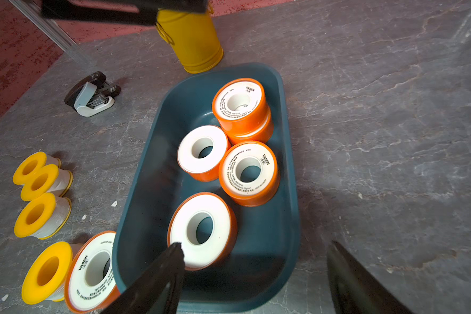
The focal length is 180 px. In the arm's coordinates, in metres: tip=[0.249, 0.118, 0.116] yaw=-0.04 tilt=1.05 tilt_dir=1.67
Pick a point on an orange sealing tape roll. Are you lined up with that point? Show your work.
Orange sealing tape roll: pixel (251, 153)
Spot straight below the gripper: (277, 263)
Offset right in the image ≈ -0.022 m
Offset up in the image ≈ 0.107 m
Image right, in the arm's axes = (cos(yaw), sin(yaw)) = (cos(-0.04), sin(-0.04)) = (0.999, -0.040)
Image up, in the arm's axes = (-sin(yaw), cos(yaw)) = (0.040, 0.999)
Move = offset right × image right + offset up × image up = -0.022 × (0.999, -0.040) + 0.107 × (0.040, 0.999) = (-0.018, 0.108) m
New position = tip + move = (0.249, 0.118) + (-0.018, 0.108) = (0.231, 0.226) m
Length of the move = √((-0.018)² + 0.108²) = 0.109 m
Lined up (within 0.02 m)? 0.109 ≥ 0.02, so no
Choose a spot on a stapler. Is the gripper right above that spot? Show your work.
Stapler: pixel (89, 98)
Spot straight below the gripper: (277, 263)
Offset right in the image ≈ -0.353 m
Offset up in the image ≈ 0.263 m
Image right, in the arm's axes = (cos(yaw), sin(yaw)) = (cos(-0.04), sin(-0.04)) = (0.999, -0.040)
Image up, in the arm's axes = (-sin(yaw), cos(yaw)) = (0.040, 0.999)
Move = offset right × image right + offset up × image up = -0.353 × (0.999, -0.040) + 0.263 × (0.040, 0.999) = (-0.342, 0.277) m
New position = tip + move = (0.249, 0.118) + (-0.342, 0.277) = (-0.093, 0.395) m
Length of the move = √((-0.342)² + 0.277²) = 0.440 m
Lined up (within 0.02 m)? 0.440 ≥ 0.02, so no
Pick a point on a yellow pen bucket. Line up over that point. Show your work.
Yellow pen bucket: pixel (187, 30)
Spot straight below the gripper: (277, 263)
Offset right in the image ≈ -0.123 m
Offset up in the image ≈ 0.316 m
Image right, in the arm's axes = (cos(yaw), sin(yaw)) = (cos(-0.04), sin(-0.04)) = (0.999, -0.040)
Image up, in the arm's axes = (-sin(yaw), cos(yaw)) = (0.040, 0.999)
Move = offset right × image right + offset up × image up = -0.123 × (0.999, -0.040) + 0.316 × (0.040, 0.999) = (-0.110, 0.321) m
New position = tip + move = (0.249, 0.118) + (-0.110, 0.321) = (0.139, 0.439) m
Length of the move = √((-0.110)² + 0.321²) = 0.339 m
Lined up to begin with (within 0.02 m)? 0.339 ≥ 0.02, so no
